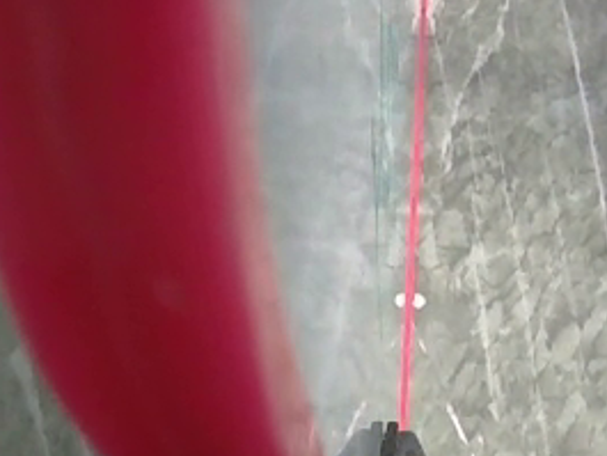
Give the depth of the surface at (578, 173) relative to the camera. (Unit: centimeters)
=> 45
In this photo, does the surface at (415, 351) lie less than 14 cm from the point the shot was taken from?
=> no
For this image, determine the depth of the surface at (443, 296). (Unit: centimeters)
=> 37
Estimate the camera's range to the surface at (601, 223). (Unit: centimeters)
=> 45
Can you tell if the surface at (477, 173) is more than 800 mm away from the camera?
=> no
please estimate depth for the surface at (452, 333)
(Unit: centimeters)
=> 36
